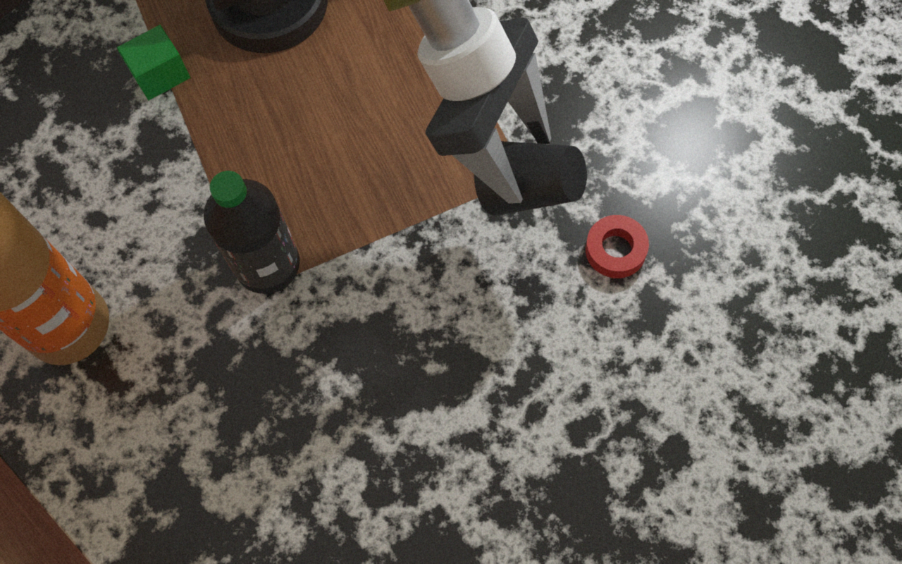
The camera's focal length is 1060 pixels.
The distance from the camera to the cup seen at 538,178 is 37.6 inches.
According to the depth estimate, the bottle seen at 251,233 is 37.8 inches from the camera.
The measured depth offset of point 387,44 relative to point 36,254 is 11.0 inches.
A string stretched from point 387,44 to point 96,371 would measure 18.6 inches.
